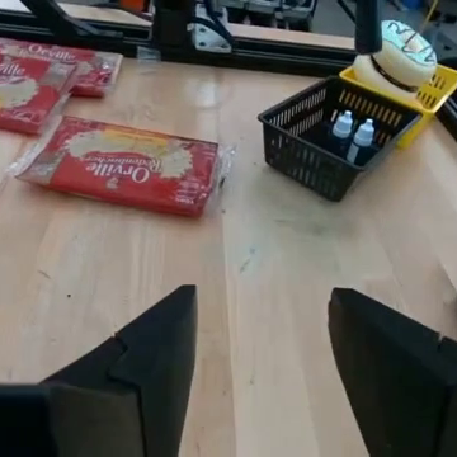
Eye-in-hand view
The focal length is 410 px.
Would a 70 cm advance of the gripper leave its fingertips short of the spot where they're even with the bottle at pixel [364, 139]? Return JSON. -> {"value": false}
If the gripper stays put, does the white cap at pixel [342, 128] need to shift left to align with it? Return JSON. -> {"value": true}
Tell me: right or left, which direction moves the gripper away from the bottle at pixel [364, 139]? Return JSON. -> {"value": "left"}
